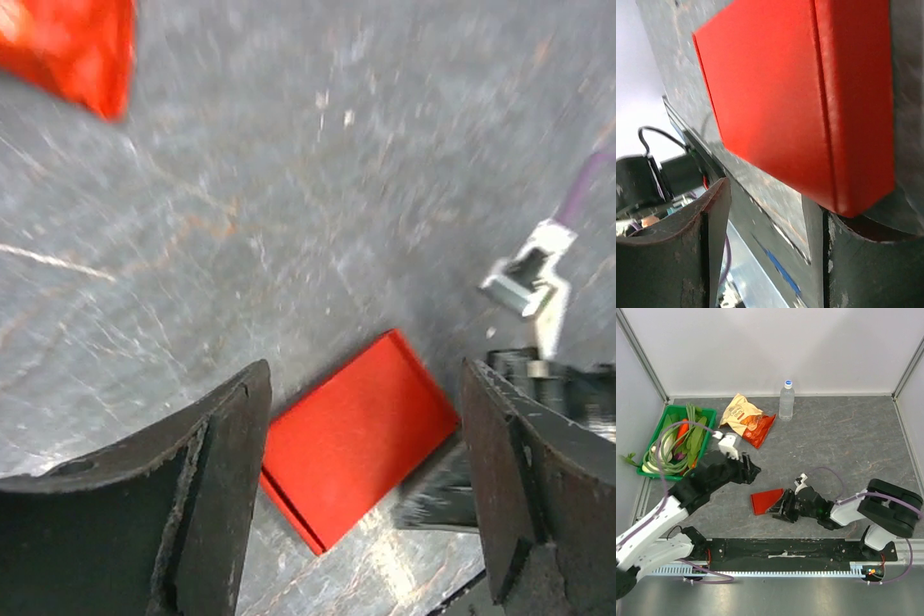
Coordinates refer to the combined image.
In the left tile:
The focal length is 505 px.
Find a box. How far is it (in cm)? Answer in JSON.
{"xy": [357, 438], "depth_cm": 33.4}
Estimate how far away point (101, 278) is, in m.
0.305
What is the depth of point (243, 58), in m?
0.368
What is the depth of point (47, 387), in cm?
28.4
